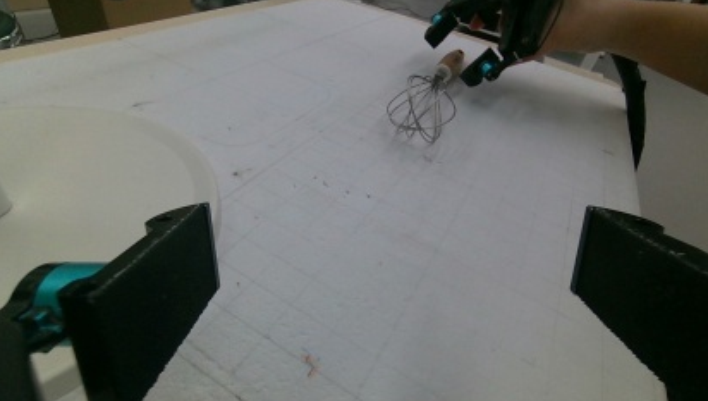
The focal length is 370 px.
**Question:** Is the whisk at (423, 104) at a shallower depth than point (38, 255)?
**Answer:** no

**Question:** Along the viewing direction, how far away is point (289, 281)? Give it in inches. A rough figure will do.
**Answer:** 7 inches

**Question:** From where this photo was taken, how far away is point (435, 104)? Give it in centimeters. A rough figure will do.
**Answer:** 38 centimeters

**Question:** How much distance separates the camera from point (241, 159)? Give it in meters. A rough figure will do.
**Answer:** 0.26 meters

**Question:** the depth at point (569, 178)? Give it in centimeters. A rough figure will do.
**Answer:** 31 centimeters

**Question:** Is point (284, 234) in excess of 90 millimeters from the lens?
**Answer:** yes

